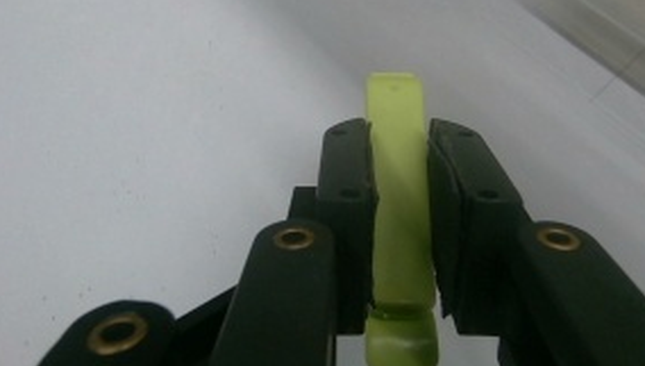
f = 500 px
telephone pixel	telephone not visible
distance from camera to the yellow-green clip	90 millimetres
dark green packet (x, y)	no dark green packet in view
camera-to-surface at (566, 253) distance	66 millimetres
